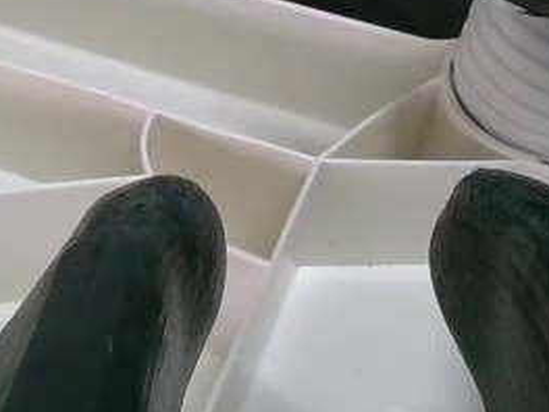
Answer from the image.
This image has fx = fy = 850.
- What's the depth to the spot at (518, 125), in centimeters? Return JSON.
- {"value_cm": 18.2}
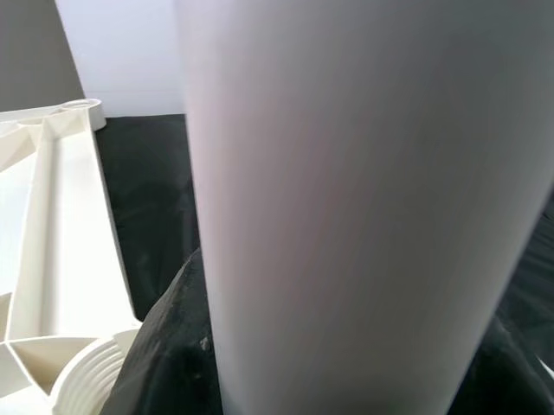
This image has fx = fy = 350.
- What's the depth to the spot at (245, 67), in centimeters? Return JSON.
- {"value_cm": 4.2}
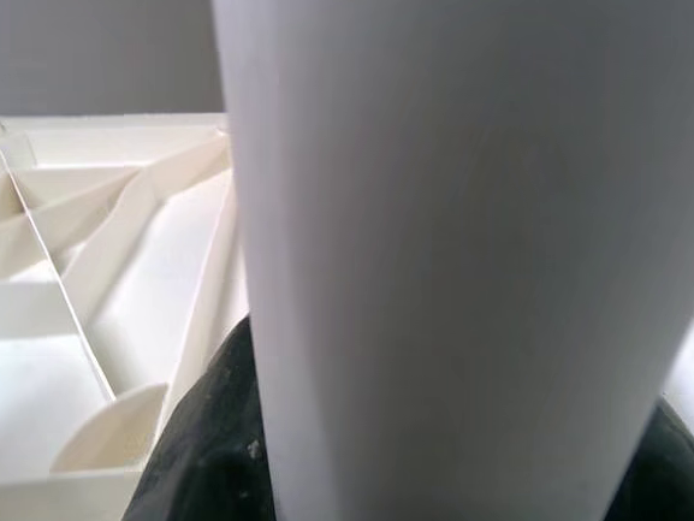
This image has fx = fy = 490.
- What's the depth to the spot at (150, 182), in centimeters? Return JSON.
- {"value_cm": 38.4}
